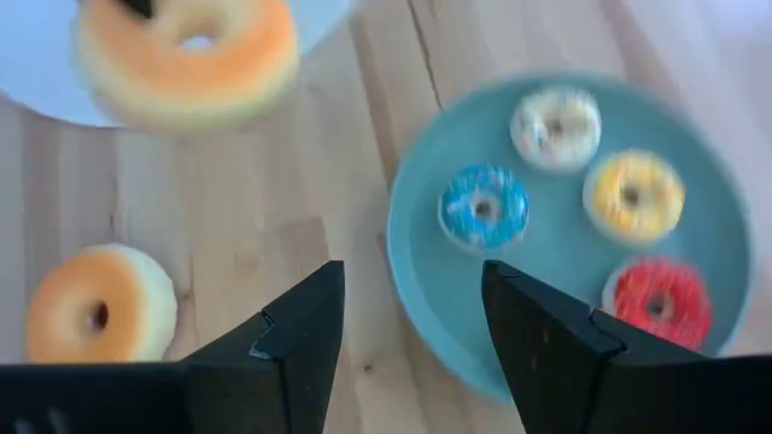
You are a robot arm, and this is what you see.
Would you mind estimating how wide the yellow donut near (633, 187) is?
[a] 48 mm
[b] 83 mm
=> a
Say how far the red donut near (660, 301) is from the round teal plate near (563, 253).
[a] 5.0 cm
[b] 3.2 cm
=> a
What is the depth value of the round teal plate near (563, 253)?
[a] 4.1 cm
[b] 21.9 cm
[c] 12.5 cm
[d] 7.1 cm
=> b
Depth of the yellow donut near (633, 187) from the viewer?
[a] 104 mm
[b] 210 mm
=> b
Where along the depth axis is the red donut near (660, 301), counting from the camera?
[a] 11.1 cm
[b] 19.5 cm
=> b
